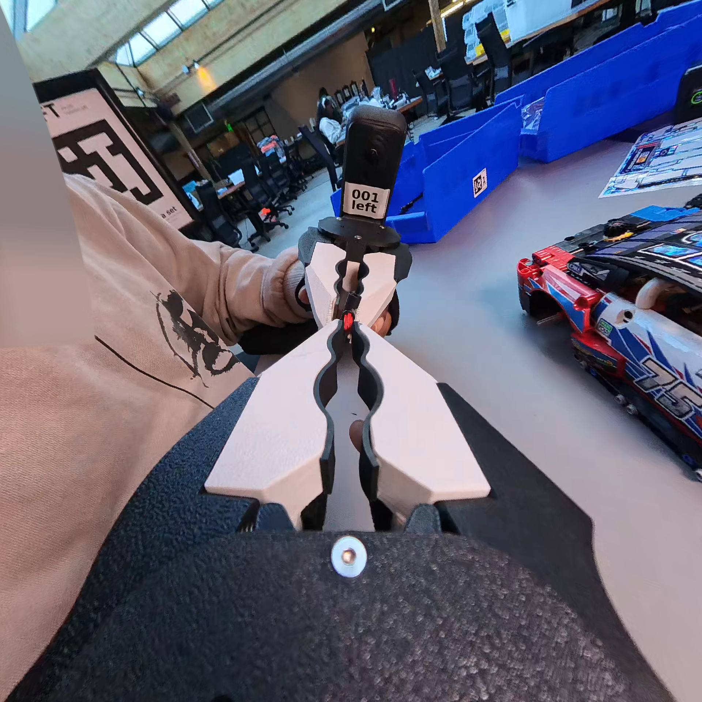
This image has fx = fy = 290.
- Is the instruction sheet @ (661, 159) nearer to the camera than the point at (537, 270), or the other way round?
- The point at (537, 270) is closer to the camera.
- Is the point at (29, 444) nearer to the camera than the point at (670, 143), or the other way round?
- The point at (29, 444) is closer to the camera.
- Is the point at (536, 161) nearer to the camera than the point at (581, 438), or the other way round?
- The point at (581, 438) is closer to the camera.
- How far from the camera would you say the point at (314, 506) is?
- Roughly 20.5 cm from the viewpoint.
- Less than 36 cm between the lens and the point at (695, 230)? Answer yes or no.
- Yes
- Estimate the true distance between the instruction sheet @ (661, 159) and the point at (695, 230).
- Close to 31.3 cm.
